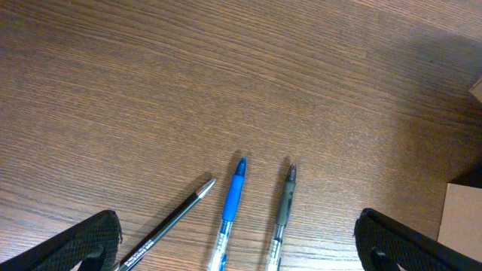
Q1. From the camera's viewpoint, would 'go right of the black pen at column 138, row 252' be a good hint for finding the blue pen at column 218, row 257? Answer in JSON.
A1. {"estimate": "yes"}

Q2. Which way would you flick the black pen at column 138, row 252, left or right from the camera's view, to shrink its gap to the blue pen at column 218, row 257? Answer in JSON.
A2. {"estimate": "right"}

